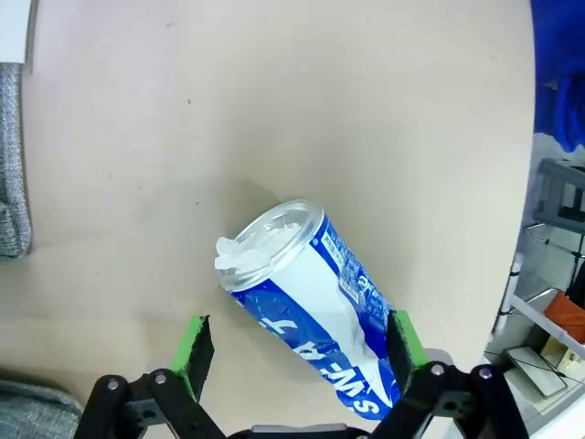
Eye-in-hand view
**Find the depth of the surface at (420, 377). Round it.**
9 cm

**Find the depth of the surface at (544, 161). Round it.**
121 cm

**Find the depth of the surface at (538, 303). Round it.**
147 cm

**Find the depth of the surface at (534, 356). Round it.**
152 cm

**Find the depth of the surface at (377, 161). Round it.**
16 cm

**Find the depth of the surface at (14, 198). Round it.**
12 cm

